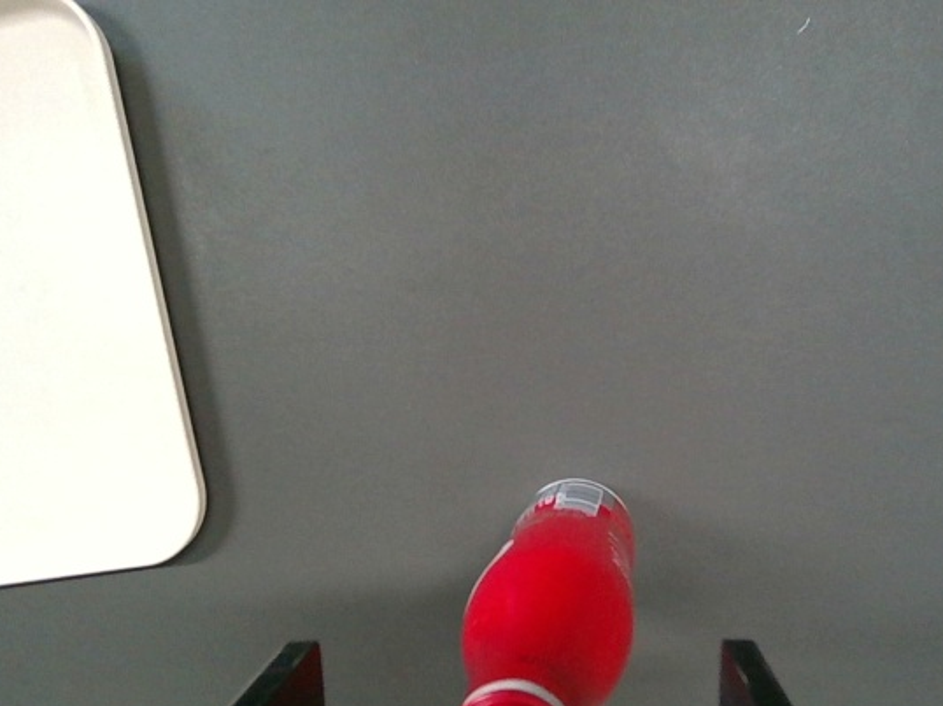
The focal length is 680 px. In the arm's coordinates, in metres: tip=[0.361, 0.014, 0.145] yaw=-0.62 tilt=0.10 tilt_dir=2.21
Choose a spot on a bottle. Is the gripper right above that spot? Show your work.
Bottle: pixel (551, 612)
Spot straight below the gripper: (514, 652)
Gap right in the picture ≈ 0.006 m
Gap up in the picture ≈ 0.000 m
Picture right, in the arm's axes = (cos(yaw), sin(yaw)) = (cos(-0.62), sin(-0.62)) = (0.814, -0.581)
Picture up, in the arm's axes = (-sin(yaw), cos(yaw)) = (0.581, 0.814)
Move = gap right × picture right + gap up × picture up = 0.006 × (0.814, -0.581) + 0.000 × (0.581, 0.814) = (0.005, -0.003) m
New position = tip + move = (0.361, 0.014) + (0.005, -0.003) = (0.366, 0.011) m
Distance to move = √(0.005² + (-0.003)²) = 0.006 m
Lined up (within 0.02 m)? 0.006 < 0.02, so yes
